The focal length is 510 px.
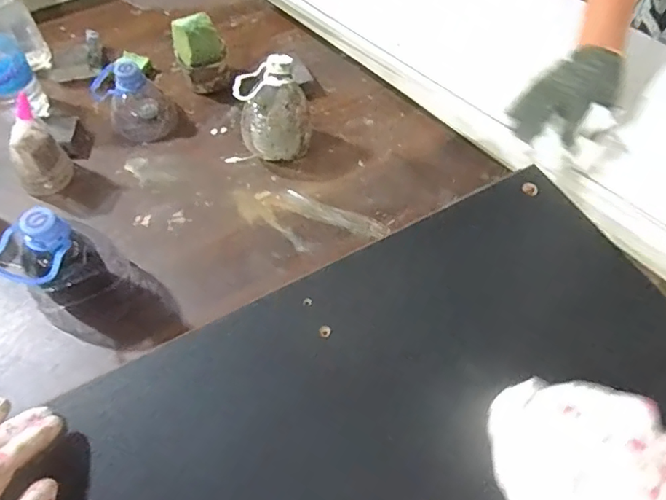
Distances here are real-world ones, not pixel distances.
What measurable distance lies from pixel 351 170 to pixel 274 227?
136 mm

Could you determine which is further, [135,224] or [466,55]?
[466,55]

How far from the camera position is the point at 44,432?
0.372 m

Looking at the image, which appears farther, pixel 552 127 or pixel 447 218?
pixel 552 127

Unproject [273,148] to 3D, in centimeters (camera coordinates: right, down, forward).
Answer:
(-7.5, -12.9, 66.0)

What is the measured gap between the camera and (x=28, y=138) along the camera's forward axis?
2.039 ft

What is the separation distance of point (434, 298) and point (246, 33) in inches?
23.11

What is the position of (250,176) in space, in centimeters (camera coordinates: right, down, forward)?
(-10.9, -9.9, 69.9)

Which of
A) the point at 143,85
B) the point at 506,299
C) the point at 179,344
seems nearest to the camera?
the point at 179,344

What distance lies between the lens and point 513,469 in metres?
0.378

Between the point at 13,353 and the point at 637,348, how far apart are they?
2.044 feet

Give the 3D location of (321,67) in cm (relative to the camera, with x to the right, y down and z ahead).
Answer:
(-1.7, -28.8, 81.4)

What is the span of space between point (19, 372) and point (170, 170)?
0.985 ft

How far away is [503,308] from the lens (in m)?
0.489

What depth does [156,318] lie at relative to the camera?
0.591 m

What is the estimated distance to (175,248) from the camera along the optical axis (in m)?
0.644

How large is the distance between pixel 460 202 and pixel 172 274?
1.143ft

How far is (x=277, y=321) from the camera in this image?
44.3 cm

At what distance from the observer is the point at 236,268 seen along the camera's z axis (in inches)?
24.69

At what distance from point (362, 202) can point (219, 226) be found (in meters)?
0.186

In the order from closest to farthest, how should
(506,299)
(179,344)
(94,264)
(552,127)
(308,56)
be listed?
(179,344), (506,299), (94,264), (552,127), (308,56)

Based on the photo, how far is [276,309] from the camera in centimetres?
44.4

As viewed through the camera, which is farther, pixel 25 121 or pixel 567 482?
pixel 25 121
